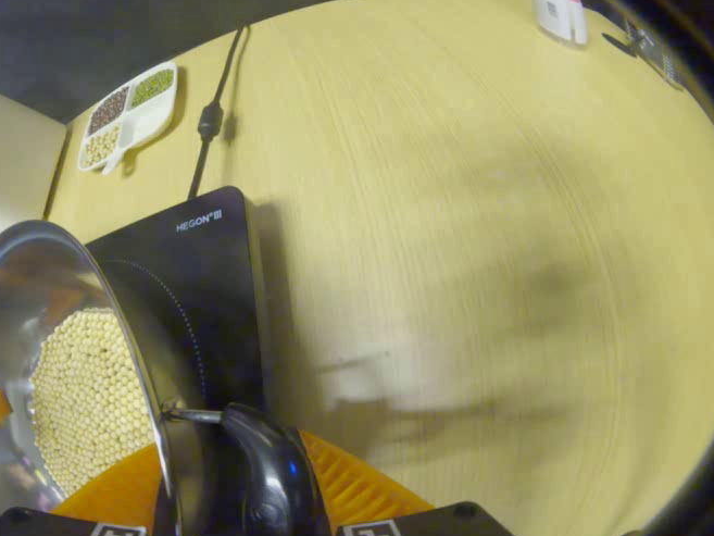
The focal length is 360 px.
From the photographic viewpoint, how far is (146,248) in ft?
0.61

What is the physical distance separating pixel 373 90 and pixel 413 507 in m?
0.26

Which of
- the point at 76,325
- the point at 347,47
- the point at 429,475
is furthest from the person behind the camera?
the point at 347,47

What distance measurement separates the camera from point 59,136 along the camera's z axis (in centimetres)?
32.5

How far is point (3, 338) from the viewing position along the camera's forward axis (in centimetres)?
17.0

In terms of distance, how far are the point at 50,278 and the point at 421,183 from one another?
25.3cm

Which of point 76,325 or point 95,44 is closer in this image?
point 76,325

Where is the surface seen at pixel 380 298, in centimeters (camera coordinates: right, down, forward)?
(1.3, 1.8, 18.2)

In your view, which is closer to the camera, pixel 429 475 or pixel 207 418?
pixel 207 418

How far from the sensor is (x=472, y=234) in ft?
0.59

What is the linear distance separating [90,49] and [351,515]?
548 millimetres

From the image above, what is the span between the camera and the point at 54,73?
27.0cm

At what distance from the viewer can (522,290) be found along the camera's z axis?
165 millimetres

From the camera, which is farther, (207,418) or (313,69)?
(313,69)

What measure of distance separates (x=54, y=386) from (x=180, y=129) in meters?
0.27

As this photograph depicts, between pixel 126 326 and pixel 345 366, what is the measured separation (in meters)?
0.11

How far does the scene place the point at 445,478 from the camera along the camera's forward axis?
5.73 inches

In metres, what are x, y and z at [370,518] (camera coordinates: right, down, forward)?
(0.011, 0.076, 0.074)

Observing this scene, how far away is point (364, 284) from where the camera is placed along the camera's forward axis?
186mm

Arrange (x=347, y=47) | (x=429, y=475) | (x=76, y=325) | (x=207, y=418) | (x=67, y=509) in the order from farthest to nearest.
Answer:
(x=347, y=47), (x=76, y=325), (x=429, y=475), (x=207, y=418), (x=67, y=509)

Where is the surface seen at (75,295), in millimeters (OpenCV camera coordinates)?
(-193, 20, 185)

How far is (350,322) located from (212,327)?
0.234 ft

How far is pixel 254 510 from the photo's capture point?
77mm
